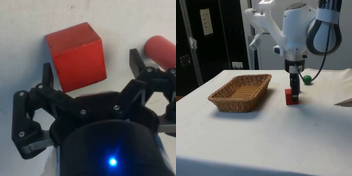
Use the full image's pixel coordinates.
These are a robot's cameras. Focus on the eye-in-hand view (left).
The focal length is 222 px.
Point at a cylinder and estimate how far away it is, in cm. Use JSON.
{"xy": [161, 51], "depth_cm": 25.1}
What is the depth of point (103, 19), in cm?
24.7
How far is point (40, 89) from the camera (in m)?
0.175
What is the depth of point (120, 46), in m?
0.271
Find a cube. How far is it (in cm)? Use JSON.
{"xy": [76, 56], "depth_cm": 21.2}
